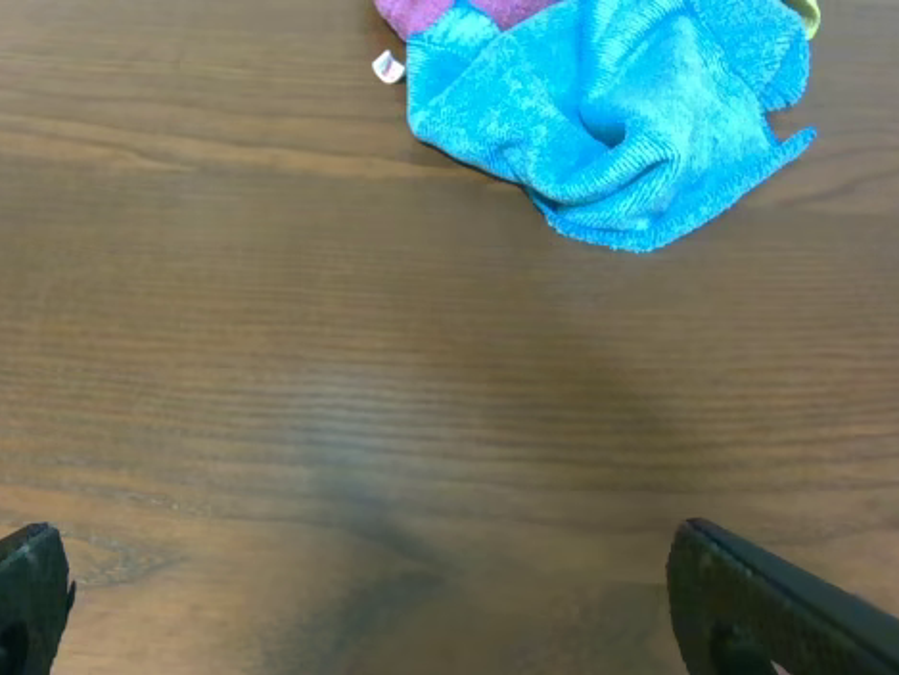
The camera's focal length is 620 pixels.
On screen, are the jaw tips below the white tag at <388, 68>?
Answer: yes
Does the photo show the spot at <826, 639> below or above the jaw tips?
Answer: below
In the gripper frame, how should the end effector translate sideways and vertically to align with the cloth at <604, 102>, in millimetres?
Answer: right by 104 millimetres, up by 55 millimetres
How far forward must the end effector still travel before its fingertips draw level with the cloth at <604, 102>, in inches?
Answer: 8 inches
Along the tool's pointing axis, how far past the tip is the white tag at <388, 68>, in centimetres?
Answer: 31 centimetres
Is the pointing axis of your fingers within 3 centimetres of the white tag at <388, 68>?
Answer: no
